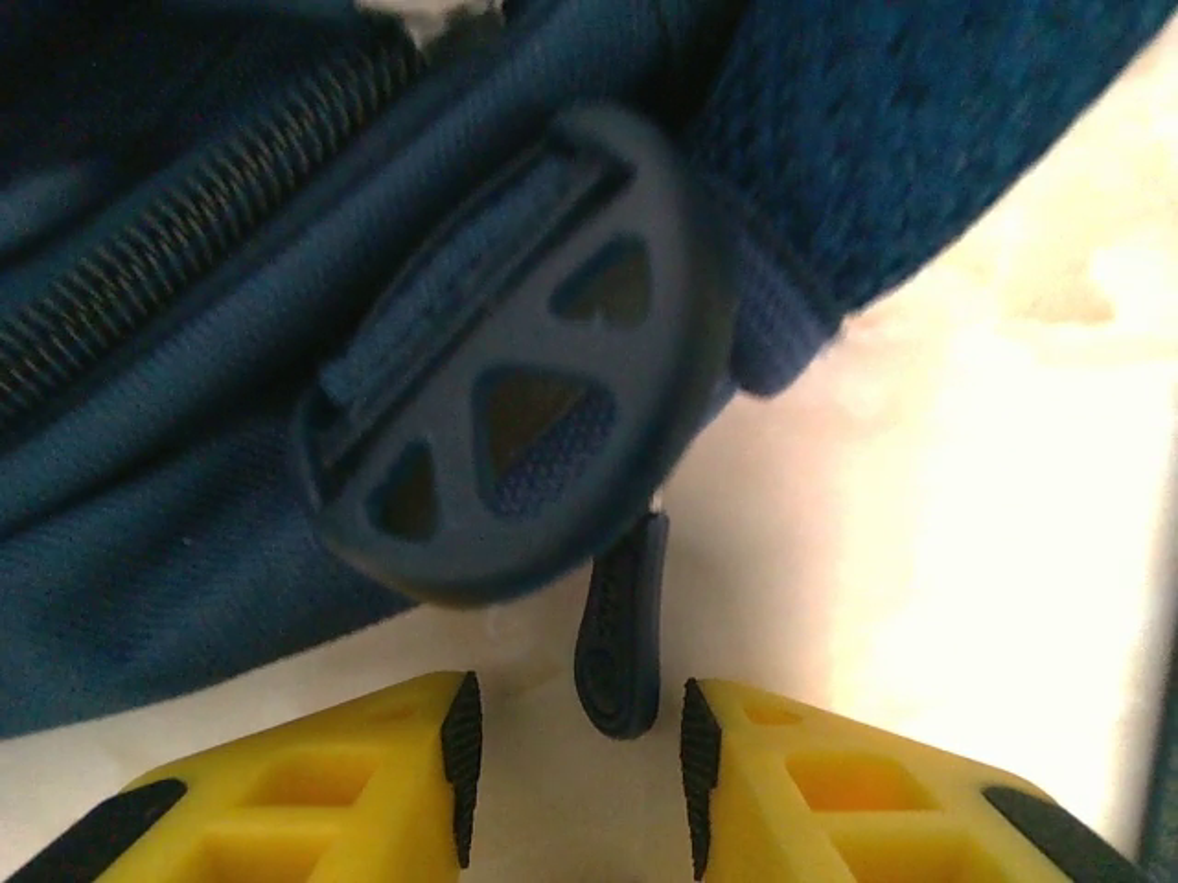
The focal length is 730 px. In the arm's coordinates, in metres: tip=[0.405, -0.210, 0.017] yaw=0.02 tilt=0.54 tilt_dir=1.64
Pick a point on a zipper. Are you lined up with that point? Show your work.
Zipper: at (129, 280)
Where the gripper would land: (583, 711)
Offset right in the image ≈ -0.036 m
Offset up in the image ≈ 0.045 m
Image right, in the arm's axes = (cos(yaw), sin(yaw)) = (cos(0.02), sin(0.02)) = (1.000, 0.020)
Image up, in the arm's axes = (-sin(yaw), cos(yaw)) = (-0.020, 1.000)
Move = offset right × image right + offset up × image up = -0.036 × (1.000, 0.020) + 0.045 × (-0.020, 1.000) = (-0.037, 0.044) m
New position = tip + move = (0.405, -0.210) + (-0.037, 0.044) = (0.368, -0.166) m
Length of the move = √((-0.037)² + 0.044²) = 0.057 m
Lined up (within 0.02 m)? 0.057 ≥ 0.02, so no
